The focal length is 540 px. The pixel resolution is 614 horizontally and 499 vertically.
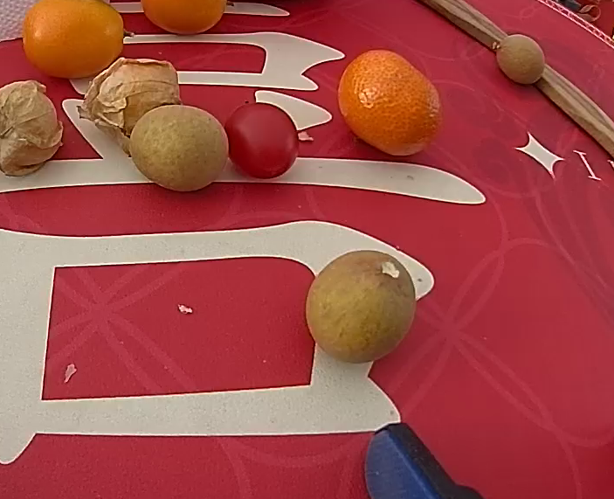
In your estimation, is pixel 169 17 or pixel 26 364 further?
pixel 169 17

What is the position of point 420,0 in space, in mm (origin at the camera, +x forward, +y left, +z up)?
(304, -79, 150)

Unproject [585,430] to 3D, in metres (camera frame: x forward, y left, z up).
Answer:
(0.139, -0.087, -0.049)

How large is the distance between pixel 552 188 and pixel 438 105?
72 mm

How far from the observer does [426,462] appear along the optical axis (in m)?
0.099

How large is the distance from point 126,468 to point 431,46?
0.794ft

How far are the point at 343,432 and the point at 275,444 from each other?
17mm

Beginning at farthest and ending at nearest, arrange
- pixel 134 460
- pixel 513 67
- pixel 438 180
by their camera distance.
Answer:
pixel 513 67
pixel 438 180
pixel 134 460

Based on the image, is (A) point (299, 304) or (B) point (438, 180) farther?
(B) point (438, 180)

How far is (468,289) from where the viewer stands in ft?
0.521

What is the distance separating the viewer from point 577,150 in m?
0.237

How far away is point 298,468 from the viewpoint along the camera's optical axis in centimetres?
11.2

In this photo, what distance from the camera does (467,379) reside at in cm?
13.9

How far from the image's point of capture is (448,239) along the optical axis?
0.170 metres

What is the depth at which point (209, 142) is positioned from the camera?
5.60 inches

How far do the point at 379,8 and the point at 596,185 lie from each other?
14.7 cm

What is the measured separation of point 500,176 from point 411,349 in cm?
9.6

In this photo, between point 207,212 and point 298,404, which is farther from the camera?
point 207,212

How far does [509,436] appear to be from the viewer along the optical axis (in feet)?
0.431

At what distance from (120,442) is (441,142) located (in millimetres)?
160

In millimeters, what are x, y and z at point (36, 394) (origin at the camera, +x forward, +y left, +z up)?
(105, 59, -33)

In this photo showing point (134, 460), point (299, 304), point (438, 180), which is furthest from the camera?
point (438, 180)

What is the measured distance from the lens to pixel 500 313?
0.156 m
